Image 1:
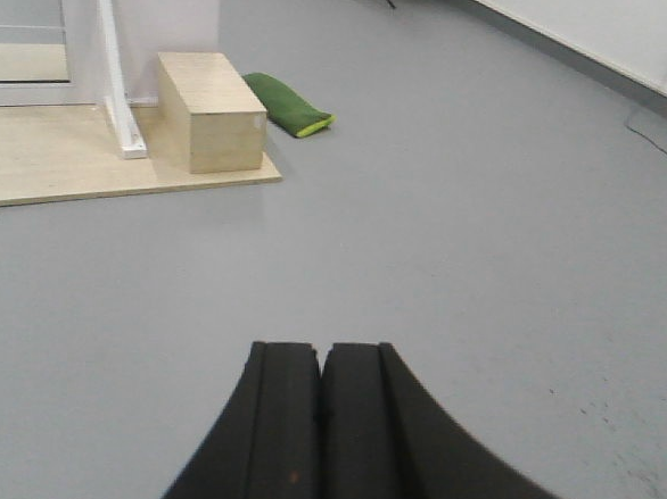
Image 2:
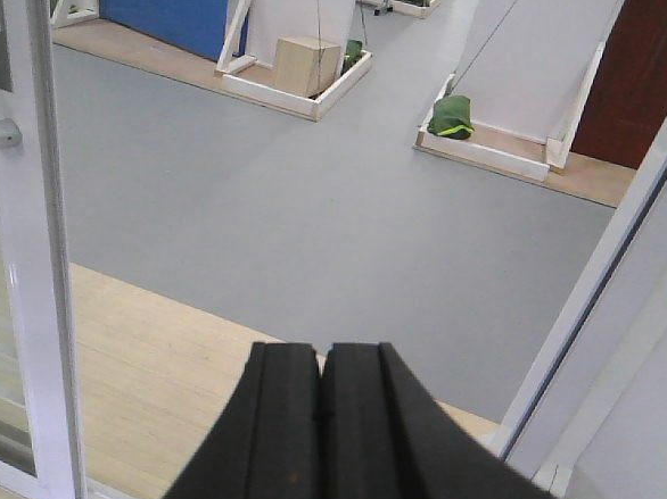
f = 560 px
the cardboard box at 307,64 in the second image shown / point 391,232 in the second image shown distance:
109 cm
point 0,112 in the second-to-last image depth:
183 cm
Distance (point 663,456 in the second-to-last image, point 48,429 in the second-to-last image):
128 cm
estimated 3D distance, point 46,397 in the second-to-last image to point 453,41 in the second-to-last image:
337 cm
